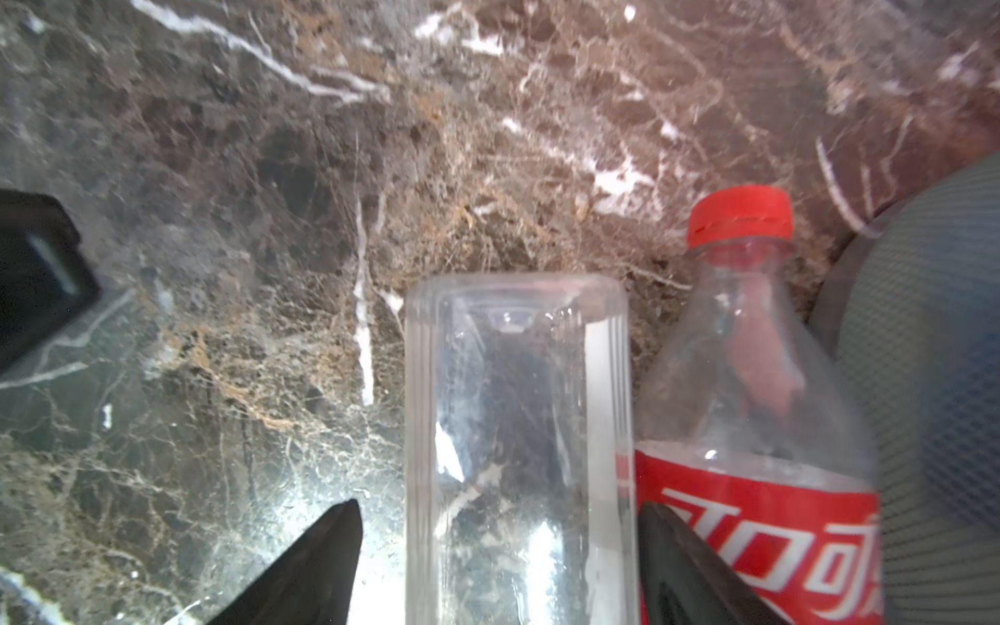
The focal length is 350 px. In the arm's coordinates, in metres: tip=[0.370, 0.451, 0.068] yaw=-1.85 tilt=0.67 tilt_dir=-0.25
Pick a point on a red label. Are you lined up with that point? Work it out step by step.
Red label: pixel (797, 539)
Spot straight below the gripper: (493, 481)
Error right in the image ≈ 0.071 m
Error up in the image ≈ 0.000 m
Image right, in the arm's axes = (cos(yaw), sin(yaw)) = (cos(-1.85), sin(-1.85)) = (-0.276, -0.961)
Image up, in the arm's axes = (-sin(yaw), cos(yaw)) = (0.961, -0.276)
Move = error right * image right + error up * image up = 0.071 * (-0.276, -0.961) + 0.000 * (0.961, -0.276) = (-0.020, -0.068) m
Goal = tip + move = (0.370, 0.451) + (-0.020, -0.068) = (0.350, 0.383) m
Length of the move = sqrt((-0.020)^2 + (-0.068)^2) = 0.071 m
Lined up (within 0.02 m)? 0.071 >= 0.02, so no
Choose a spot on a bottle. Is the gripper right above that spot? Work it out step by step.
Bottle: pixel (755, 446)
Spot straight below the gripper: (493, 481)
Error right in the image ≈ 0.067 m
Error up in the image ≈ 0.019 m
Image right, in the arm's axes = (cos(yaw), sin(yaw)) = (cos(-1.85), sin(-1.85)) = (-0.276, -0.961)
Image up, in the arm's axes = (-sin(yaw), cos(yaw)) = (0.961, -0.276)
Move = error right * image right + error up * image up = 0.067 * (-0.276, -0.961) + 0.019 * (0.961, -0.276) = (0.000, -0.070) m
Goal = tip + move = (0.370, 0.451) + (0.000, -0.070) = (0.370, 0.381) m
Length of the move = sqrt(0.000^2 + (-0.070)^2) = 0.070 m
Lined up (within 0.02 m)? 0.070 >= 0.02, so no
